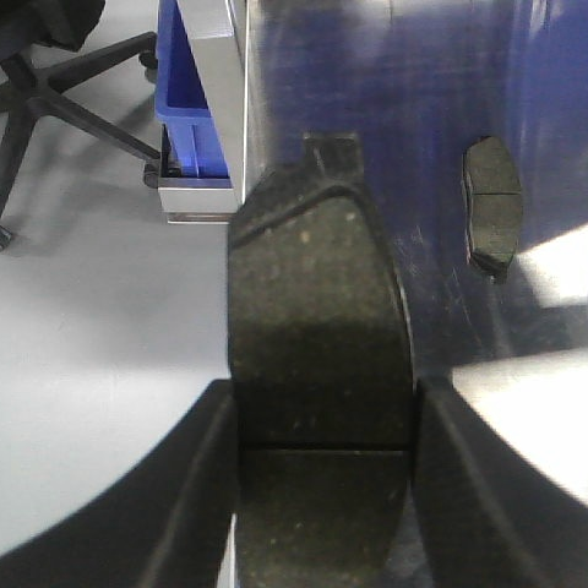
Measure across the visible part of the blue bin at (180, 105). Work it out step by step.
True span ≈ 21.4 cm
Edge pixels: (158, 31), (202, 176)
Span in the image = √((202 - 158)² + (176 - 31)²) = 152 px
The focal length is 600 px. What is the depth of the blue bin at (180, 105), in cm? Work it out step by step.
Distance = focal length × true span / span in the image = 600 × 21.4 / 152 = 84.5 cm
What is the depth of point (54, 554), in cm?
6.4
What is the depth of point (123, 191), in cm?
135.6
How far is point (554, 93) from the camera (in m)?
0.463
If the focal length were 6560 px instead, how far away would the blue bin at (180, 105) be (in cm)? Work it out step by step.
Distance = focal length × true span / span in the image = 6560 × 21.4 / 152 = 923.6 cm
